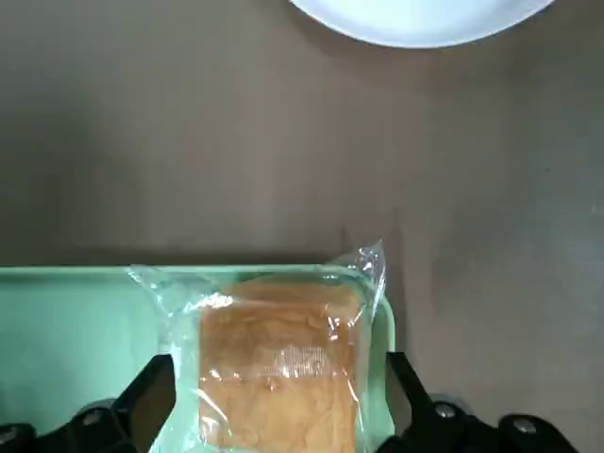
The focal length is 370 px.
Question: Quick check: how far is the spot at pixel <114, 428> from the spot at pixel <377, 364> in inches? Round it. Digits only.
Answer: 5

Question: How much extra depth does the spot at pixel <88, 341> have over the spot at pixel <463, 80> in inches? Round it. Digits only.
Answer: 1

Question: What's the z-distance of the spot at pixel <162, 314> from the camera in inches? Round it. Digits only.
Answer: 8

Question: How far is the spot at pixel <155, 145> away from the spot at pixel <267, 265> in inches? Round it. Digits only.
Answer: 4

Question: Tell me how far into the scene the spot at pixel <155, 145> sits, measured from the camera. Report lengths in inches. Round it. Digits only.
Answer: 8

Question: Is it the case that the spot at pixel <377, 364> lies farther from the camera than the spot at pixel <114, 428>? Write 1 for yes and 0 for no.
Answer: 1

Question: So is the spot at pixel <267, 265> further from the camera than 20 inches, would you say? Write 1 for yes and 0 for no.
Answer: 0

